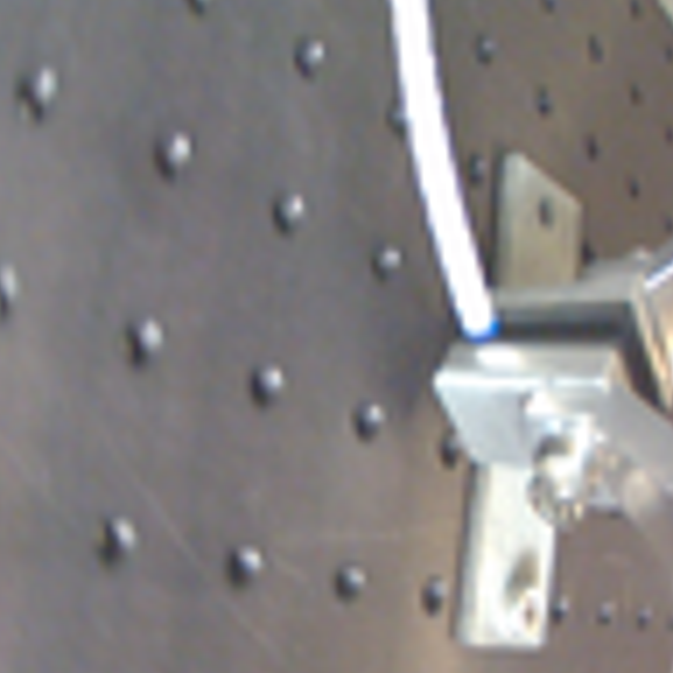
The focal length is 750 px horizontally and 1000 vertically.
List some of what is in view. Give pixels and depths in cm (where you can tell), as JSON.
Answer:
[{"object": "clip", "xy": [515, 571], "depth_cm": 16.7}, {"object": "cable", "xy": [431, 115]}]

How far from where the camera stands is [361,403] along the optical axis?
14.3 cm

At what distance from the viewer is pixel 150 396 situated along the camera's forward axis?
11.6 centimetres

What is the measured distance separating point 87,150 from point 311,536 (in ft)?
0.212

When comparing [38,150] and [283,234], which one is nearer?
[38,150]

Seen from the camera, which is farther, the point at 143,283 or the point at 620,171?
the point at 620,171

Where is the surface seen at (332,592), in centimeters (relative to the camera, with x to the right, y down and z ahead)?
(-0.1, 3.6, 13.7)

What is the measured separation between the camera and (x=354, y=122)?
14.5cm

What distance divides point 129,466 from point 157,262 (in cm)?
2.5

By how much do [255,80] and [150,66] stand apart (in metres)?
0.021

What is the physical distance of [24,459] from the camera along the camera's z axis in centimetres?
10.3

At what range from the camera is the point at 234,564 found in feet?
0.418

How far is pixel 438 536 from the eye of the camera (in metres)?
0.155

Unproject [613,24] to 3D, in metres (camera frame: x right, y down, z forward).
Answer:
(0.085, -0.072, 0.212)

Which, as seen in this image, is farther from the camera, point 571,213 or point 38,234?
point 571,213

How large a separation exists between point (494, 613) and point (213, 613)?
7.1 centimetres

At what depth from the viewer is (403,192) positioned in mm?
153

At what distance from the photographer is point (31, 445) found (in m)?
0.104
